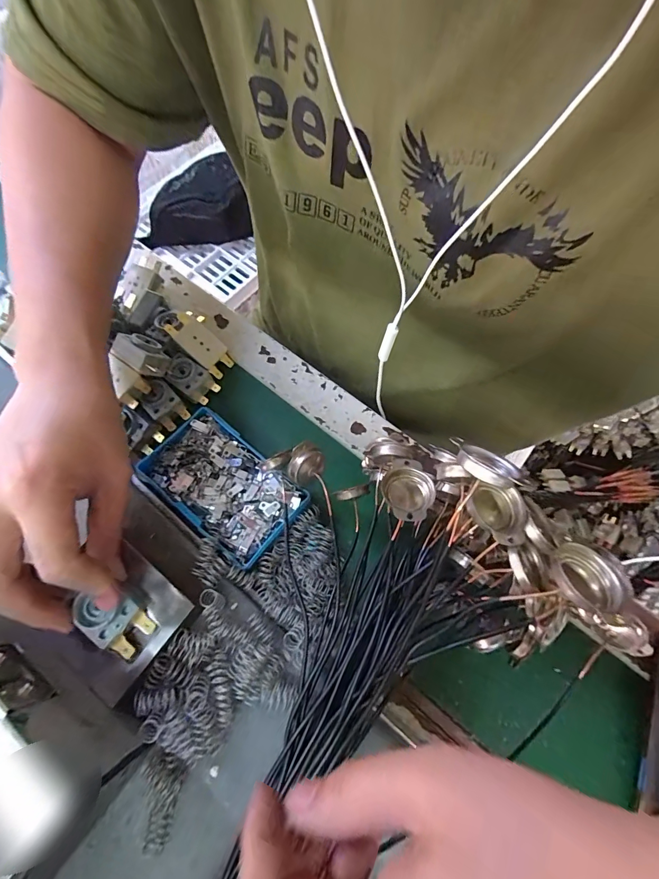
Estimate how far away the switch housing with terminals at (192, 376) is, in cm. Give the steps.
Edge pixels: (172, 357), (217, 392)
Actual span ≈ 4.9 cm
Span in the image = sqrt((217 - 172)^2 + (392 - 357)^2) = 57 px
Focal length ≈ 390 px
Distance from the camera = focal length * actual span / span in the image = 390 * 4.9 / 57 = 33.5 cm
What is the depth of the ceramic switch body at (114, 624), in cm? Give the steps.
Edge pixels: (74, 599), (142, 649)
Actual span ≈ 4.7 cm
Span in the image = sqrt((142 - 74)^2 + (649 - 599)^2) = 84 px
Distance from the camera = focal length * actual span / span in the image = 390 * 4.7 / 84 = 21.8 cm
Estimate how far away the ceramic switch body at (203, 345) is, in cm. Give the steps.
Edge pixels: (171, 312), (228, 366)
Actual span ≈ 6.8 cm
Span in the image = sqrt((228 - 171)^2 + (366 - 312)^2) = 79 px
Distance from the camera = focal length * actual span / span in the image = 390 * 6.8 / 79 = 33.6 cm
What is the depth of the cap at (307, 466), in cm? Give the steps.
Edge pixels: (304, 441), (304, 486)
Actual span ≈ 2.8 cm
Span in the image = 486 - 441 = 45 px
Distance from the camera = focal length * actual span / span in the image = 390 * 2.8 / 45 = 24.3 cm
